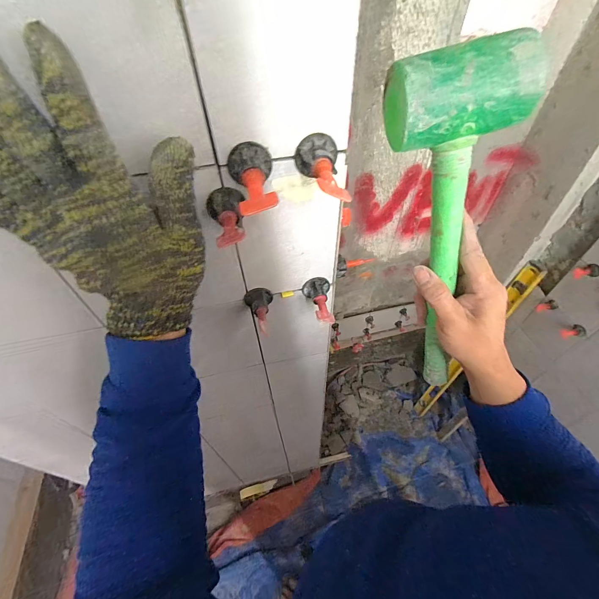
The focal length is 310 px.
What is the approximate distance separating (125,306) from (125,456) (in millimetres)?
129

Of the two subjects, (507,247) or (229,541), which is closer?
(507,247)

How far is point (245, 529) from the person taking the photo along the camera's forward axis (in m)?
1.224

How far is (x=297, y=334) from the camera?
0.407m

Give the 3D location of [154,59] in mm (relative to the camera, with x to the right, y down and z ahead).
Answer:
(-82, -135, 172)

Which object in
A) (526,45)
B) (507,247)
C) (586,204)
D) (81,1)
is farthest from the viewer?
(507,247)

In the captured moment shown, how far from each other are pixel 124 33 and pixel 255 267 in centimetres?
19.0

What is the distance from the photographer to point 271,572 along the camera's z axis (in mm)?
1193

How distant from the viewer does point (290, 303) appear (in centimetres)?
35.7

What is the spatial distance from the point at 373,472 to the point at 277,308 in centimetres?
139.2

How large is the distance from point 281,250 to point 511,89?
0.675 feet

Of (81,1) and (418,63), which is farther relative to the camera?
(418,63)

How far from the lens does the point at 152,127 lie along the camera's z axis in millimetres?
195

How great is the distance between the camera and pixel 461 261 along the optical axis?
0.970ft

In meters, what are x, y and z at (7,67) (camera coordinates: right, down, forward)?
(-0.150, -0.119, 0.157)

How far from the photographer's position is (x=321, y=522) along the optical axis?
52.21 inches

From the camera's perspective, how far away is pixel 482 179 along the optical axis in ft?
3.072

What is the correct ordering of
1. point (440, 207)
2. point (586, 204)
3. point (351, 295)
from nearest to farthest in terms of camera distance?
point (440, 207) → point (586, 204) → point (351, 295)

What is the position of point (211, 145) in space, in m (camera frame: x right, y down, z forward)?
(-0.062, -0.108, 0.214)

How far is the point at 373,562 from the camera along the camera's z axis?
50.85 inches

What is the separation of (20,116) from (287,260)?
21.0 centimetres

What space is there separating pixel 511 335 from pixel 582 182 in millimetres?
521

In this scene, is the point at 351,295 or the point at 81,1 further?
the point at 351,295
